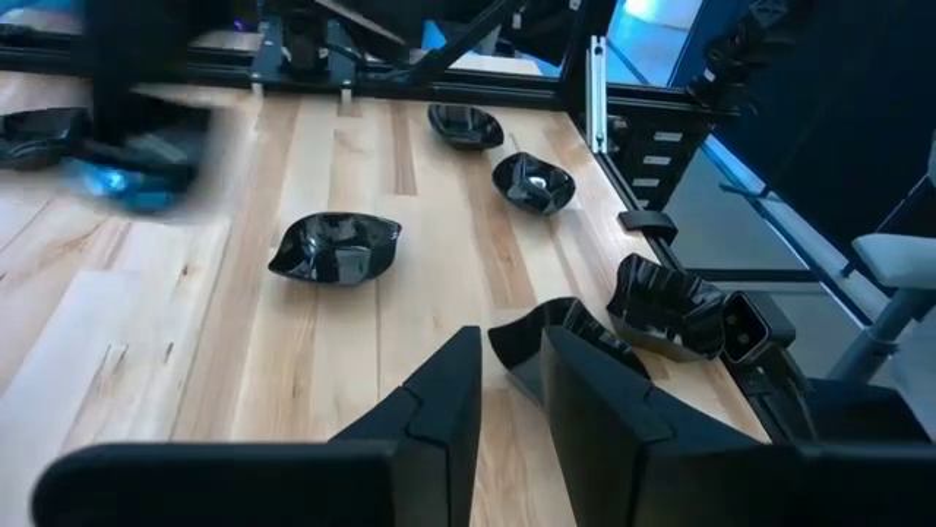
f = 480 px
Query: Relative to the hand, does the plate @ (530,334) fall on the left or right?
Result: right
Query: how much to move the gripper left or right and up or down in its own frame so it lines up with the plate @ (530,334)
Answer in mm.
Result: right 32 mm and down 109 mm
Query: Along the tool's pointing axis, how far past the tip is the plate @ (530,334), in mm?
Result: 214 mm
